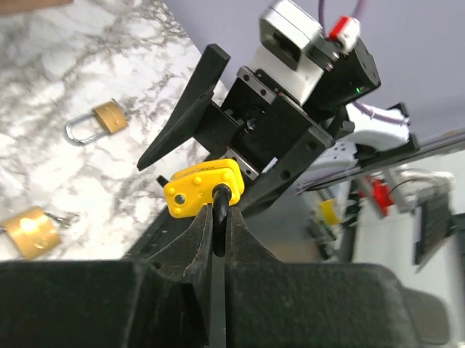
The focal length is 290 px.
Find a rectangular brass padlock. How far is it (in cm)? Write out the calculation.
Location: (31, 231)
Endpoints: (21, 214), (45, 252)
Span in pixels = sqrt((45 - 21)**2 + (252 - 214)**2) = 45 px
Physical span ~ 6.5 cm
Depth = focal length * physical span / span in pixels = 290 * 6.5 / 45 = 41.9 cm
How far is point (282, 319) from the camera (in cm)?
3.1
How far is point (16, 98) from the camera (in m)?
0.453
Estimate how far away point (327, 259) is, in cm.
96.8
